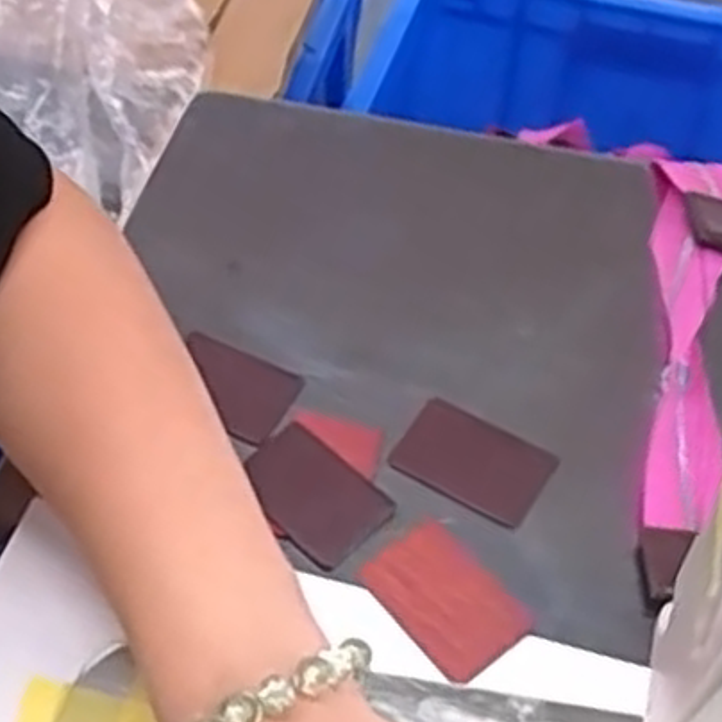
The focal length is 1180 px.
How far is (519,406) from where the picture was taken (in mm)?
445

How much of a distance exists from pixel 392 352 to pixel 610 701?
15.2 centimetres

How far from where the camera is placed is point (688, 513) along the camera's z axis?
41.3 centimetres

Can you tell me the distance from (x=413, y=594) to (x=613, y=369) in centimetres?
12.1

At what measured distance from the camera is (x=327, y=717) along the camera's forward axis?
310mm

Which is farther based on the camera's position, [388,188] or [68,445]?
[388,188]

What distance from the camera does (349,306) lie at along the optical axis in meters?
0.475

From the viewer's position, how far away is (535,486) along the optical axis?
42.6cm

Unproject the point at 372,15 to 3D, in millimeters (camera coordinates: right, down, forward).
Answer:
(10, -303, 1035)

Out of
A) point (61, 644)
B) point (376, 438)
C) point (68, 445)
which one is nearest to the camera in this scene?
point (68, 445)

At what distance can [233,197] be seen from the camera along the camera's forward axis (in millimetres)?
511

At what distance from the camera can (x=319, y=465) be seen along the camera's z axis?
1.407 feet

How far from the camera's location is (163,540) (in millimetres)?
325

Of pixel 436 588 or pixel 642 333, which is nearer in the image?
pixel 436 588

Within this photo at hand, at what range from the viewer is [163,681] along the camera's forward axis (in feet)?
1.029

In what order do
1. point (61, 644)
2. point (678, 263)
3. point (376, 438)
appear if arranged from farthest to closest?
point (678, 263), point (376, 438), point (61, 644)

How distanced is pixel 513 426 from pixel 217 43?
1.484 ft

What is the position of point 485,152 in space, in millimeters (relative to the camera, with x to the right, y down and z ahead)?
(55, -92, 529)

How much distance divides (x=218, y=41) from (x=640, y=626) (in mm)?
535

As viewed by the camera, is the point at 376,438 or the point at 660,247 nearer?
the point at 376,438

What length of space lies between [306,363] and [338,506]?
0.063m

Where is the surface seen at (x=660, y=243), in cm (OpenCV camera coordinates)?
(12.0, -4.7, 48.7)

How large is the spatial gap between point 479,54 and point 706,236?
0.523m
